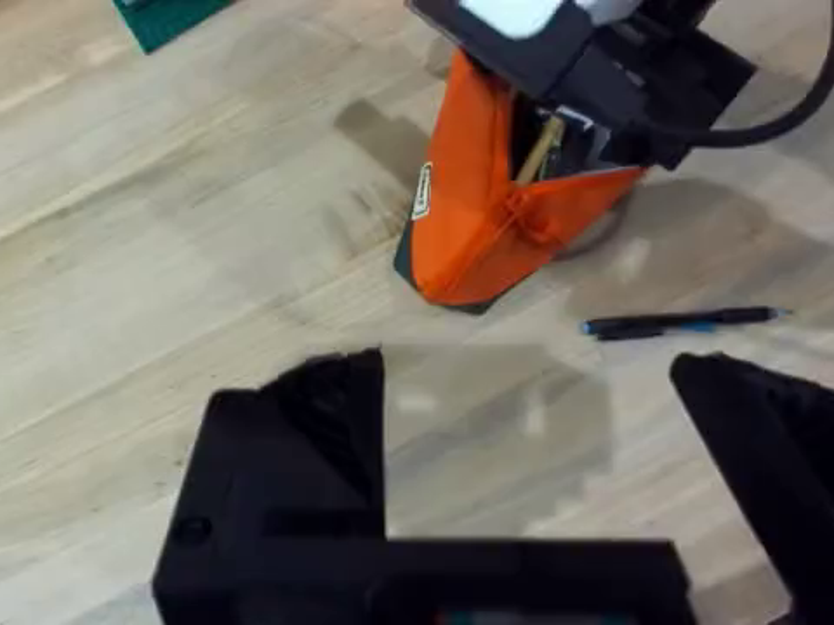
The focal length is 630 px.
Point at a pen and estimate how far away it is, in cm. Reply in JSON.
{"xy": [683, 322], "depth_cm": 44.9}
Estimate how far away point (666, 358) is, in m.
0.454
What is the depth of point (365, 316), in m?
0.464
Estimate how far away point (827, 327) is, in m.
0.453
